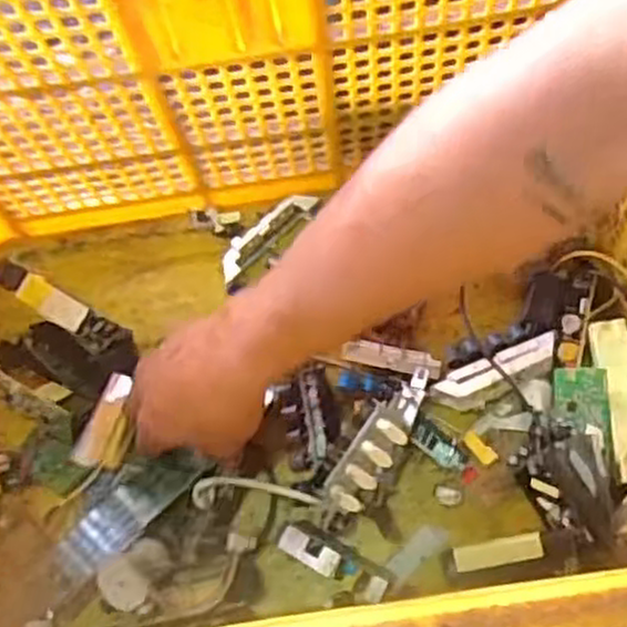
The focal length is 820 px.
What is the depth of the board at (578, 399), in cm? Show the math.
Edge pixels: (581, 367), (581, 428)
Actual span ≈ 4.3 cm
Span in pixels = 428 - 367 = 61 px
Distance = focal length × actual span / span in pixels = 820 × 4.3 / 61 = 57.8 cm
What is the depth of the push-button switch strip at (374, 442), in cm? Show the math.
Edge pixels: (427, 374), (332, 513)
Actual span ≈ 11.3 cm
Span in pixels = √((427 - 332)² + (513 - 374)²) = 168 px
Distance = focal length × actual span / span in pixels = 820 × 11.3 / 168 = 55.2 cm
